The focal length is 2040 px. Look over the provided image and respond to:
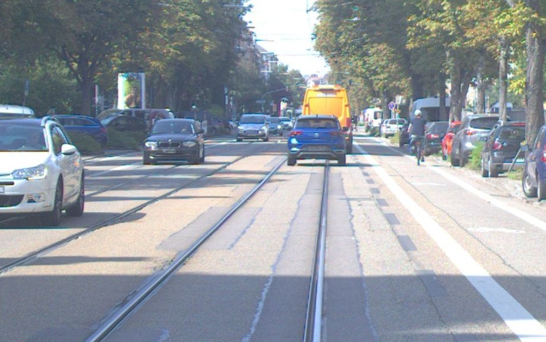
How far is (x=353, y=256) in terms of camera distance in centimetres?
2237

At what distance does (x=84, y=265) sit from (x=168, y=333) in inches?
256

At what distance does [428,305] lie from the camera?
655 inches

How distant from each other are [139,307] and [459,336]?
11.3 feet

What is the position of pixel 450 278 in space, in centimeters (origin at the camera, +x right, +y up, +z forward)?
(170, -102, 1947)

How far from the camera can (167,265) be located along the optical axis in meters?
21.0

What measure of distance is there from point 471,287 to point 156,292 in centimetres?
282

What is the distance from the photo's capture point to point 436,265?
21.1 m

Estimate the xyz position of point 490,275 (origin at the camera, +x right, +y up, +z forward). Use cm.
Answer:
(212, -101, 1988)

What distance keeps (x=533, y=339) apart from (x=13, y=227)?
14.7 metres

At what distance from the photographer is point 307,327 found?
14.7m

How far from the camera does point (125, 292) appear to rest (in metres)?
17.7

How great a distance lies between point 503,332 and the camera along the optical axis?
1452cm

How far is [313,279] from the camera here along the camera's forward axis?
1920cm

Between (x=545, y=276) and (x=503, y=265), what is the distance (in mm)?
1537

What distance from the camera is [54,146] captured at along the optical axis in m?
29.1

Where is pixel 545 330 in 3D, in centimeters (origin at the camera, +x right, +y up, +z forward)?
(195, -114, 1460)
